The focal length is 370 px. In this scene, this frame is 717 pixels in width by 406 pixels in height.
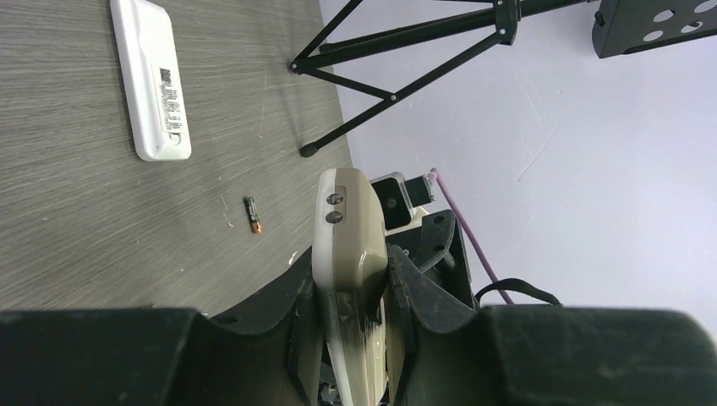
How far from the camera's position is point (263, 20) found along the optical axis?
482 millimetres

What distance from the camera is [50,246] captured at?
9.24 inches

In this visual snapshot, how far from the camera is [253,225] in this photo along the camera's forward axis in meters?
0.424

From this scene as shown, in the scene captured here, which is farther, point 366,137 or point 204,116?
point 366,137

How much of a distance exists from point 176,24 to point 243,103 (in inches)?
4.27

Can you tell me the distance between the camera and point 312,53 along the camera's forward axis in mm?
527

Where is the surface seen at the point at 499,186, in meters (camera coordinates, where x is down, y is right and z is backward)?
(-0.033, 0.270, -0.700)

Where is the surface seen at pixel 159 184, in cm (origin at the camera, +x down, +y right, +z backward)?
(-1.7, -17.3, -31.6)

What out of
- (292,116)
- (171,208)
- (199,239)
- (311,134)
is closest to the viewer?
(171,208)

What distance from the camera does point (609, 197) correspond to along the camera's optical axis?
2.136 ft

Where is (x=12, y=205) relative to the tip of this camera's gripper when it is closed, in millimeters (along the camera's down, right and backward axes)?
(-18, -206, -69)

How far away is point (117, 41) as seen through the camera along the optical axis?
0.934 ft

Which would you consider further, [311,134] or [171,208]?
[311,134]

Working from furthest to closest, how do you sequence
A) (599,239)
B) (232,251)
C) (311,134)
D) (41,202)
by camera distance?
(599,239) > (311,134) > (232,251) > (41,202)

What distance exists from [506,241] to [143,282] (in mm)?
647

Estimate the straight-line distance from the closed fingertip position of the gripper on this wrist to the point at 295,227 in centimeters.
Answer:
37.9

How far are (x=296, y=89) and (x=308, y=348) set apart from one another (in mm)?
509

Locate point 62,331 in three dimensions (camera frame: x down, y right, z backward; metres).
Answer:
(0.012, -0.027, -0.033)

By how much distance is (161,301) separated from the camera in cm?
30.8

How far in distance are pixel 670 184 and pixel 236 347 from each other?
2.596ft

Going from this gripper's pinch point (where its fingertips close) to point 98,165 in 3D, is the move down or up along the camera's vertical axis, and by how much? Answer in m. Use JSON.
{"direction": "up", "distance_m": 0.047}

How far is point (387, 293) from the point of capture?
0.352ft

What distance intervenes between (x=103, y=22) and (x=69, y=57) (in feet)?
0.146

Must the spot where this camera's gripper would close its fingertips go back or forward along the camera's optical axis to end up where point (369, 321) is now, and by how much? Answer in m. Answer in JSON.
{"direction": "back", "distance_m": 0.035}

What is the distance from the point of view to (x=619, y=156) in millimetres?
623

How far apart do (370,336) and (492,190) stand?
0.646 m

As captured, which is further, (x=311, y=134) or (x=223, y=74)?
(x=311, y=134)
